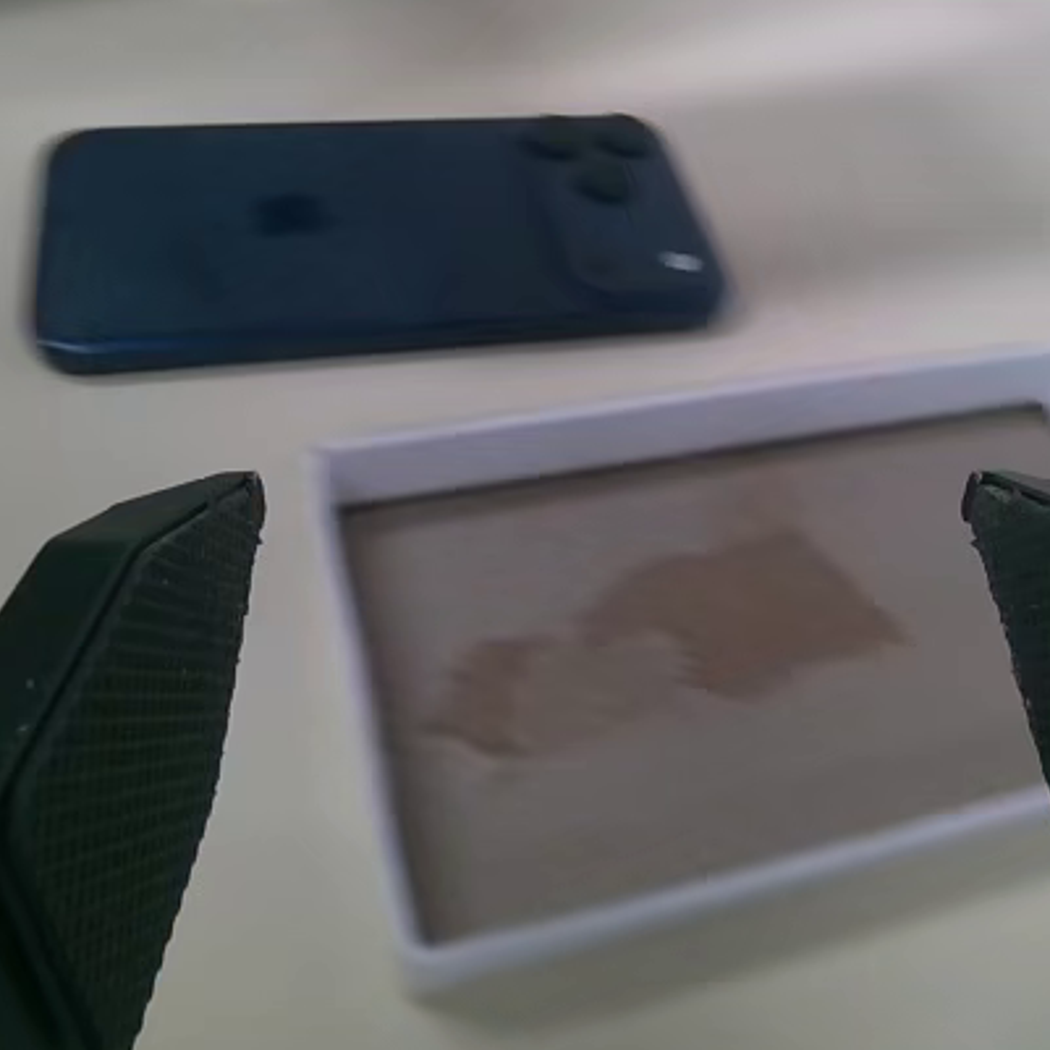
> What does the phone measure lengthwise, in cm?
15.5 cm
